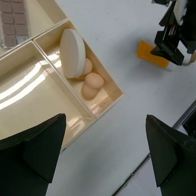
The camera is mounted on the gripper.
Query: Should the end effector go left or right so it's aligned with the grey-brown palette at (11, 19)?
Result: Pretty sure it's left.
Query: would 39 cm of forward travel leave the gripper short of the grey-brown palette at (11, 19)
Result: nope
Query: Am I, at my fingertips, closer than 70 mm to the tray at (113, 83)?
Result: nope
